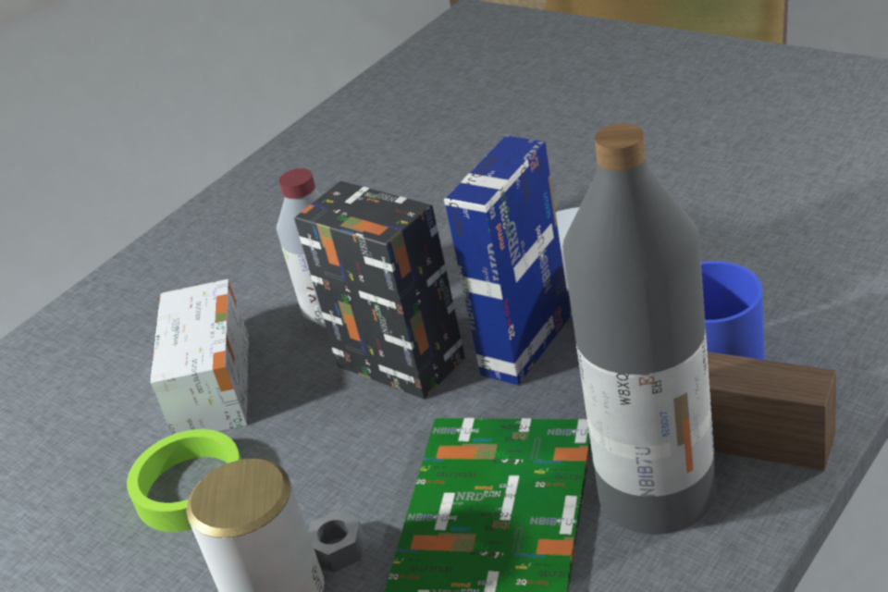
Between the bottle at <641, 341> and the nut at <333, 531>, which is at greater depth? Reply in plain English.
The nut is the more distant one.
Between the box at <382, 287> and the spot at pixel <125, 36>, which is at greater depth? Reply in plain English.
The spot at pixel <125, 36> is the more distant one.
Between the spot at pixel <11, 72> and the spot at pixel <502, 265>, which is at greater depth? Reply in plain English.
The spot at pixel <11, 72> is the more distant one.
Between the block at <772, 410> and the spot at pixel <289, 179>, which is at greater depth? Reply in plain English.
The spot at pixel <289, 179> is the more distant one.
